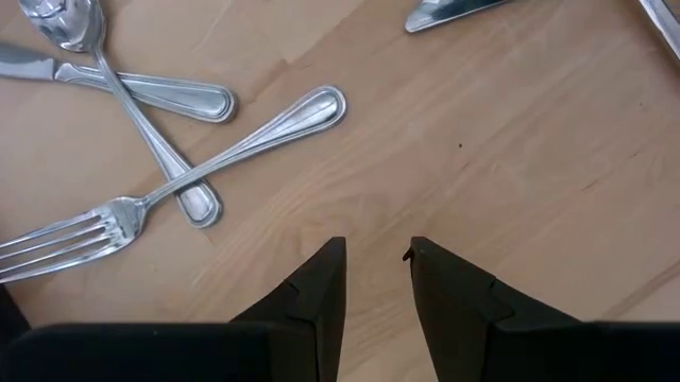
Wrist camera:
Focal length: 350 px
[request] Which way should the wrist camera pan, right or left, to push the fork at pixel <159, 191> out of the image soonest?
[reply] right
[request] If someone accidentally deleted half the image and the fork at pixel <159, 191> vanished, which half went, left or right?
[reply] left
